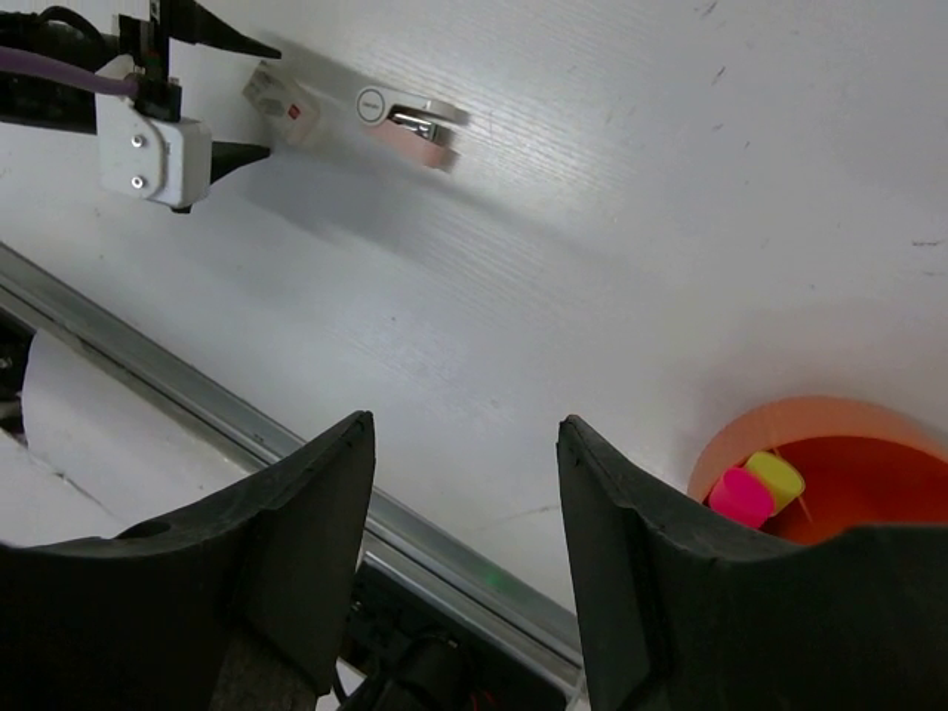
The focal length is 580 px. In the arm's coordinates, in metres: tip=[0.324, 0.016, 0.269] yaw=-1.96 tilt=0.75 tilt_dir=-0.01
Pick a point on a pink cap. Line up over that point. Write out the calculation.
Pink cap: pixel (742, 499)
Spot straight below the gripper: (605, 312)
Error right in the picture ~ 0.081 m
Error up in the picture ~ -0.067 m
Picture right, in the arm's axes = (cos(yaw), sin(yaw)) = (cos(-1.96), sin(-1.96)) = (-0.379, -0.925)
Picture up, in the arm's axes = (-sin(yaw), cos(yaw)) = (0.925, -0.379)
Move = error right * picture right + error up * picture up = 0.081 * (-0.379, -0.925) + (-0.067) * (0.925, -0.379) = (-0.093, -0.050) m
Goal = tip + move = (0.324, 0.016) + (-0.093, -0.050) = (0.231, -0.034) m
Length of the move = sqrt((-0.093)**2 + (-0.050)**2) = 0.106 m
Lined up before the move (within 0.02 m)? 0.106 >= 0.02, so no
